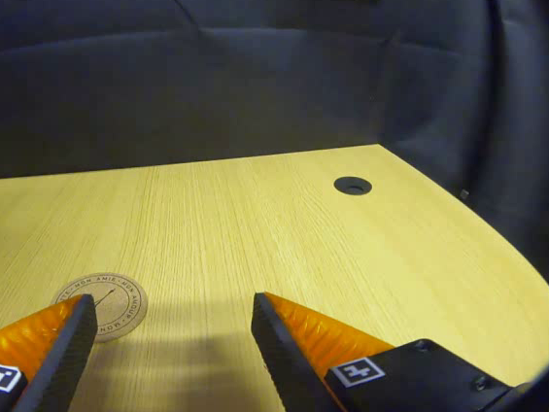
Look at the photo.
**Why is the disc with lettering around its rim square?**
The disc isn't square; it is round.

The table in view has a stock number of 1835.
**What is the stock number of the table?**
The table's stock number is 1835.

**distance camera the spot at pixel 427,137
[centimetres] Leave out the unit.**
56.2

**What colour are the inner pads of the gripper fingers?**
The inner pads of the gripper fingers are orange.

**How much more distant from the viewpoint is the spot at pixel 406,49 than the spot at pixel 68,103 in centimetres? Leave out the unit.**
8.4

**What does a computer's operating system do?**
An operating system manages the computer's hardware and lets other programs run on it.

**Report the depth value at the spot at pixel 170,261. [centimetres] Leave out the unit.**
30.3

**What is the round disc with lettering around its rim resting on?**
The round disc is resting on the wooden table.

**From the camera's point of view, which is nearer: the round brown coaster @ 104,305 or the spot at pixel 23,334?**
spot at pixel 23,334

